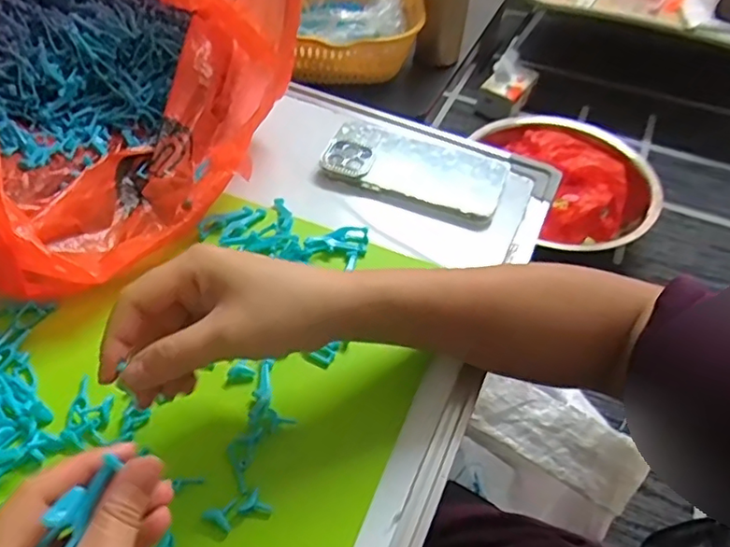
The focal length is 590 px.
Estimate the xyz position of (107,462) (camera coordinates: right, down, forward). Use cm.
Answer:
(-11.2, 8.2, 24.8)

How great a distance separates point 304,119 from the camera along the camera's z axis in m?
0.58

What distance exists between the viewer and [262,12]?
52.3 centimetres

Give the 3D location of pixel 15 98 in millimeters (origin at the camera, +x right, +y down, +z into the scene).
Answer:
(-313, -157, 514)

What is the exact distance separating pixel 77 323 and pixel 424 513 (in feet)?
0.91

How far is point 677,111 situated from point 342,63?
988 millimetres

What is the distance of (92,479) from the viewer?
24.3 centimetres

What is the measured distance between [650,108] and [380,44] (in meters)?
0.98

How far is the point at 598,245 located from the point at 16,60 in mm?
863

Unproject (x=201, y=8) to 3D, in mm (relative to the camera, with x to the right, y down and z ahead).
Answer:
(-158, -254, 564)

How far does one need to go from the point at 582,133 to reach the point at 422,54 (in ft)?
1.61

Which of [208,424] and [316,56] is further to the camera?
[316,56]

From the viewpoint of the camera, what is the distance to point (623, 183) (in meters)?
1.06

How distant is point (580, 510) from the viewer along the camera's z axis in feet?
1.79

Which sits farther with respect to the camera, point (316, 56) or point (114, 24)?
point (316, 56)

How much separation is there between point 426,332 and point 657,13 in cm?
110.4

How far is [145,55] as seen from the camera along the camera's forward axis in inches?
22.01

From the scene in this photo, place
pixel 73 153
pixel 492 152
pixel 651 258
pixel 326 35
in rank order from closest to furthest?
pixel 73 153
pixel 492 152
pixel 326 35
pixel 651 258

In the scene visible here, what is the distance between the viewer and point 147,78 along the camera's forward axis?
0.56 m

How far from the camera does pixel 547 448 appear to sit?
0.54 meters

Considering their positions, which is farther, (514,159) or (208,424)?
(514,159)

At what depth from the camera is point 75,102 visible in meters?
0.54

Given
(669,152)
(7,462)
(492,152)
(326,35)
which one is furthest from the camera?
(669,152)
